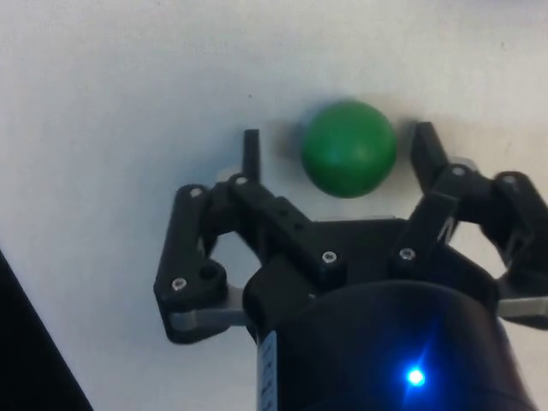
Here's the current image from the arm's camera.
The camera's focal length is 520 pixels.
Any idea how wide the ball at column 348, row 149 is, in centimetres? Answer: around 4.3 centimetres
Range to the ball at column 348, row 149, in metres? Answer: around 0.221 metres
